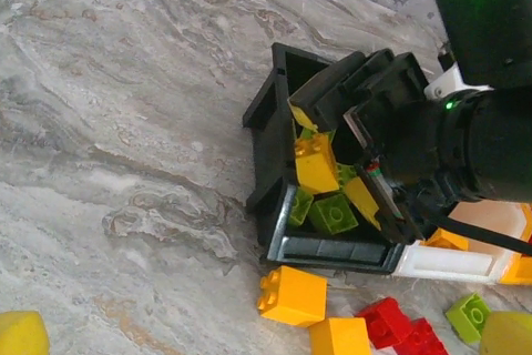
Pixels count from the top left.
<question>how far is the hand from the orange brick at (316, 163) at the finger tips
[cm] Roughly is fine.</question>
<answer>22</answer>
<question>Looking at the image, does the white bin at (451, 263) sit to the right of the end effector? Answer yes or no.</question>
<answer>yes</answer>
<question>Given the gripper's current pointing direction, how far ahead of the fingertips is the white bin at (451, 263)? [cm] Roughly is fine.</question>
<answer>23</answer>
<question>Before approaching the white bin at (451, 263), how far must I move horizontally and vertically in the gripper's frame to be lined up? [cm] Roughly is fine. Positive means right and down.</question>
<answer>16, 16</answer>
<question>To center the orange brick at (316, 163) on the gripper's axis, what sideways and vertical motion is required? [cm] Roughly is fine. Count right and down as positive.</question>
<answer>4, 6</answer>
